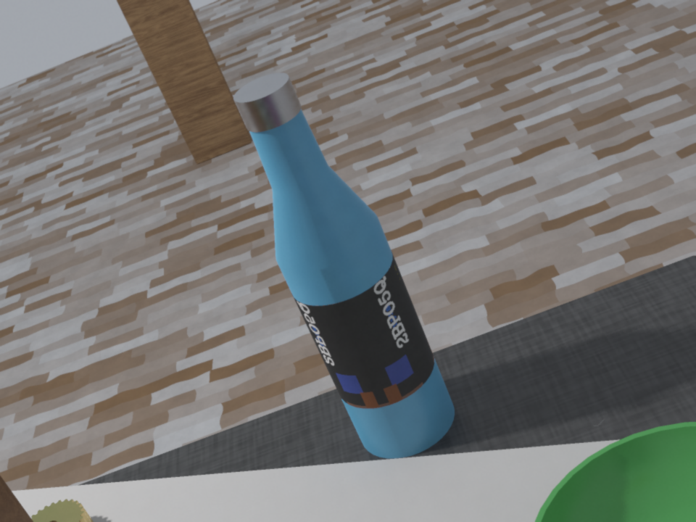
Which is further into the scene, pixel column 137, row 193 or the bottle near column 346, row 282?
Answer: Pixel column 137, row 193
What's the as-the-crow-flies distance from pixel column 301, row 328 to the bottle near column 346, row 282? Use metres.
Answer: About 1.74m
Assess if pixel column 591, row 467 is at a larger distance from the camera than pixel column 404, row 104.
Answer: No
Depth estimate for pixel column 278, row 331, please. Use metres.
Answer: About 2.31m
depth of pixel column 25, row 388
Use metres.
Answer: About 2.49m
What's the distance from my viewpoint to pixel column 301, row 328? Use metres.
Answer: About 2.29m
